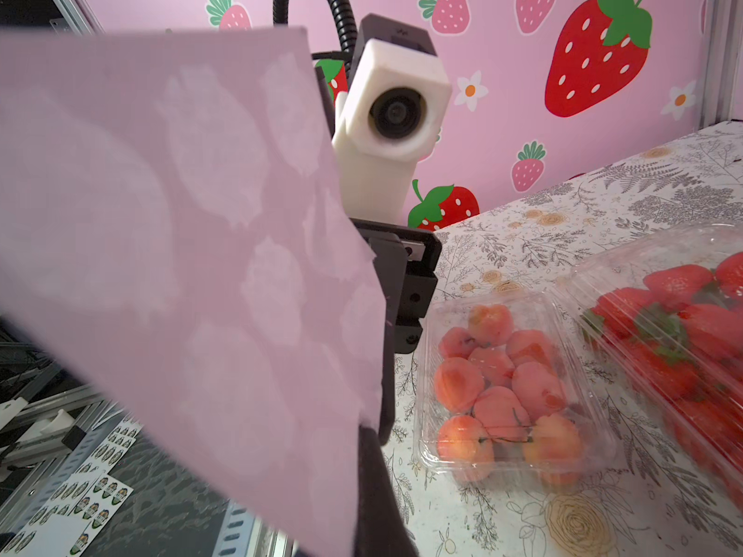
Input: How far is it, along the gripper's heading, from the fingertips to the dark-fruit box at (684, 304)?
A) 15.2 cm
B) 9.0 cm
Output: A
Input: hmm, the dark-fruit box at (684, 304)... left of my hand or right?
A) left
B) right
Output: B
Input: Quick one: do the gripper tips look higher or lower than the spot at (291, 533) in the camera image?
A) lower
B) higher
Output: B
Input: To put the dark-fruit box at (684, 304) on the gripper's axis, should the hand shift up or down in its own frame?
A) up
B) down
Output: B
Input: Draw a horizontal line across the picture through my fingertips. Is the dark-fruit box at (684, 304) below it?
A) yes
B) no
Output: B
